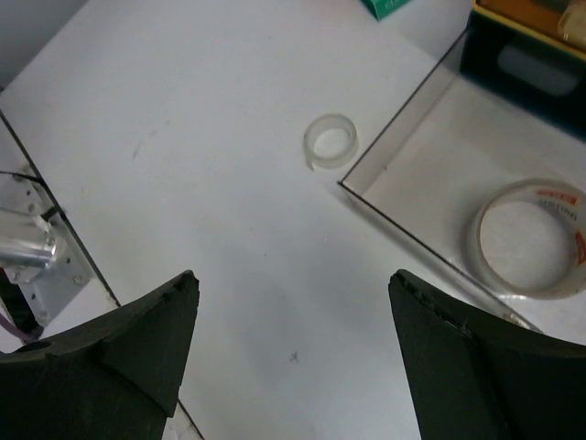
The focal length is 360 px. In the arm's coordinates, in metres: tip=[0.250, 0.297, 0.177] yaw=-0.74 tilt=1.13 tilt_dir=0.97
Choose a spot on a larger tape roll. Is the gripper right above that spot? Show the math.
Larger tape roll: at (529, 238)
Where the gripper would land: (354, 301)
Offset right in the picture ≈ 0.145 m
Offset up in the picture ≈ 0.046 m
Picture right, in the arm's axes = (cos(yaw), sin(yaw)) = (cos(-0.74), sin(-0.74)) = (0.738, -0.674)
Picture up, in the arm's axes = (-sin(yaw), cos(yaw)) = (0.674, 0.738)
Move = offset right × picture right + offset up × picture up = 0.145 × (0.738, -0.674) + 0.046 × (0.674, 0.738) = (0.138, -0.064) m
Target = tip + move = (0.250, 0.297) + (0.138, -0.064) = (0.388, 0.233) m
Length of the move = √(0.138² + (-0.064)²) = 0.152 m
Lined up (within 0.02 m)? 0.152 ≥ 0.02, so no
